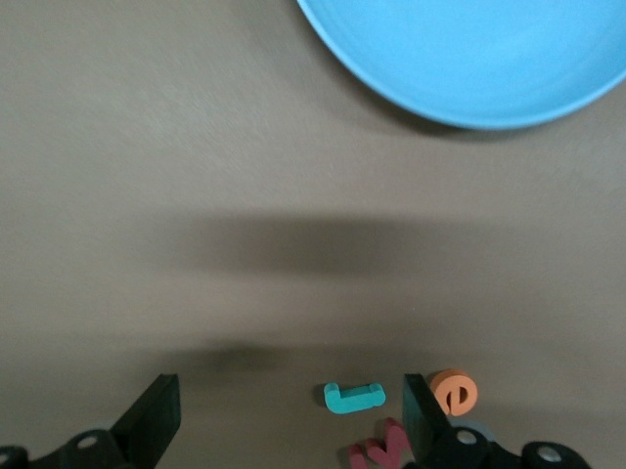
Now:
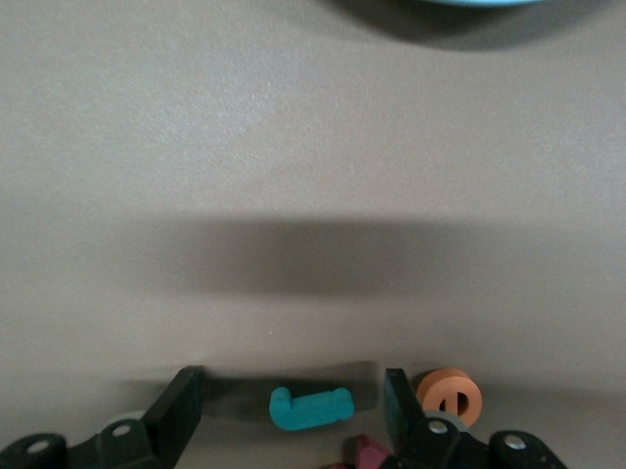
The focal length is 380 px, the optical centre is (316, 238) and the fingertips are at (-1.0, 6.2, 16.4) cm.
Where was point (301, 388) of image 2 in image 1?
[340, 379]
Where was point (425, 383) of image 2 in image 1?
[435, 381]
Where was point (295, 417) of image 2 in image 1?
[343, 404]
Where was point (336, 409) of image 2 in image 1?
[373, 399]
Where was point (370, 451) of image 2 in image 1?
[395, 429]
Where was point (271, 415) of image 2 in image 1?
[326, 401]
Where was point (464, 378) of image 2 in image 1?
[465, 377]
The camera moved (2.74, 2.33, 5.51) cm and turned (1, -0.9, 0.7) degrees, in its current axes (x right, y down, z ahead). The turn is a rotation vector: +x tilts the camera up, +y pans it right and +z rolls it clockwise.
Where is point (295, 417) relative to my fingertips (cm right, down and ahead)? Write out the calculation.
Same point in image 1: (343, 404)
Lens distortion: small
Without the rotation = (343, 404) rotated by (-1, 0.9, -0.7) degrees = (351, 412)
Disparity in x = 351 − 295 = 56 px
Pixels from centre = 351 − 316 = 35 px
Depth = (focal length × move right − pixels from centre × move ahead) / disparity = (380 × 2.74 − 35 × 5.51) / 56 = (1041.2 − 192.85) / 56 = 848.35 / 56 = 15.1 cm
Right of the camera = (x − centre x) × depth / focal length = (295 − 316) × 15.1 / 380 = -0.8 cm
Down from the camera = (y − centre y) × depth / focal length = (417 − 238) × 15.1 / 380 = 7.1 cm
Offset = (right, down, depth) − fingertips = (-0.8, 7.1, 15.1) − (-1.0, 6.2, 16.4) = (0.2, 0.9, -1.3) cm
Would the fingertips close on that exact spot? yes
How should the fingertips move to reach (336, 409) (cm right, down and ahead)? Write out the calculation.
Same point in image 1: (373, 399)
Lens distortion: small
Without the rotation = (373, 399) rotated by (-1, 0.9, -0.7) degrees = (382, 407)
Disparity in x = 382 − 336 = 46 px
Pixels from centre = 382 − 316 = 66 px
Depth = (focal length × move right − pixels from centre × move ahead) / disparity = (380 × 2.74 − 66 × 5.51) / 46 = (1041.2 − 363.66) / 46 = 677.54 / 46 = 14.7 cm
Right of the camera = (x − centre x) × depth / focal length = (336 − 316) × 14.7 / 380 = 0.8 cm
Down from the camera = (y − centre y) × depth / focal length = (409 − 238) × 14.7 / 380 = 6.6 cm
Offset = (right, down, depth) − fingertips = (0.8, 6.6, 14.7) − (-1.0, 6.2, 16.4) = (1.8, 0.4, -1.7) cm
Would the fingertips close on that exact spot? yes
